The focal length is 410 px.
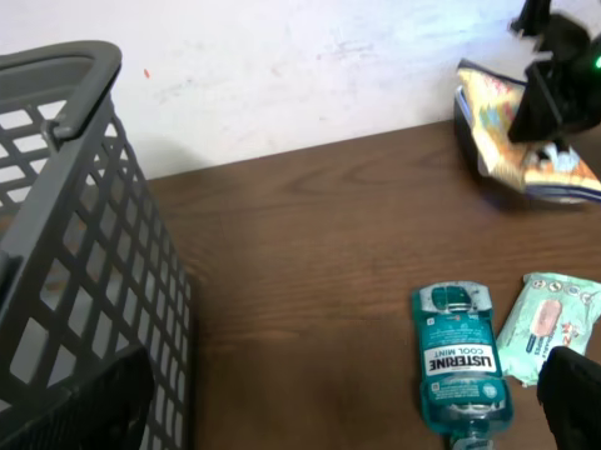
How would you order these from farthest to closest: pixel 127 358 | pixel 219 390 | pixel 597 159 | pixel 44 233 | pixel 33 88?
pixel 597 159, pixel 219 390, pixel 33 88, pixel 44 233, pixel 127 358

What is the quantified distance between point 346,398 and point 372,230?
214 millimetres

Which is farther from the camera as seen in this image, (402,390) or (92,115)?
(402,390)

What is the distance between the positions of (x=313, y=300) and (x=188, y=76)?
0.370 m

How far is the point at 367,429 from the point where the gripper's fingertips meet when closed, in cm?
29.0

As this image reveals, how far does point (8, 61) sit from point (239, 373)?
1.082 feet

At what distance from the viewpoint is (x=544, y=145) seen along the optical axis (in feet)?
1.297

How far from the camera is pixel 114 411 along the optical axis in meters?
0.092

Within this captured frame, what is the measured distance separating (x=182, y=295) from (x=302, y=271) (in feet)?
0.466

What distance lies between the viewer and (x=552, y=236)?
0.440 m

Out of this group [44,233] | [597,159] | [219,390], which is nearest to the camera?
[44,233]

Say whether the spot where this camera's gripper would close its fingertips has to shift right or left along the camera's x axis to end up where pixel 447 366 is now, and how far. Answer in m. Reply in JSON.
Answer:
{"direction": "right", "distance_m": 0.115}

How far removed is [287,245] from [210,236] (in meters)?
0.113

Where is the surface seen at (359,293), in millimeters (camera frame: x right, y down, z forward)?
(67, 76, 446)

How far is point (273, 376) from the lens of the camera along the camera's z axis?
399 millimetres

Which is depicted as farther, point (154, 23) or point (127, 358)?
point (154, 23)

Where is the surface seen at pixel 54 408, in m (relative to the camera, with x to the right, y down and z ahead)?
(-0.043, 0.032, 0.075)

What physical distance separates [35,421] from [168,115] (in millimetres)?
615

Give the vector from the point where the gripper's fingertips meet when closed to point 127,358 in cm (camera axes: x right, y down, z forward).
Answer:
(-4.8, -0.3, 0.2)

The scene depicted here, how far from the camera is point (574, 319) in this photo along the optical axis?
13.20 inches

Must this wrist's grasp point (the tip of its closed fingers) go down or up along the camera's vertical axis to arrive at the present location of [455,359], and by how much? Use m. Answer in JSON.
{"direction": "down", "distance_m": 0.081}

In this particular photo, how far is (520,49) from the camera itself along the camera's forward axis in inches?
22.87

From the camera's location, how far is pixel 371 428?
1.126 feet

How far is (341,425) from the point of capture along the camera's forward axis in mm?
351

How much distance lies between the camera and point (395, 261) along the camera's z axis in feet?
1.532

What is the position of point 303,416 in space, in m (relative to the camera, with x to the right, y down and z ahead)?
(0.003, 0.172, 0.365)

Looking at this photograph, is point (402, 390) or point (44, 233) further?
point (402, 390)
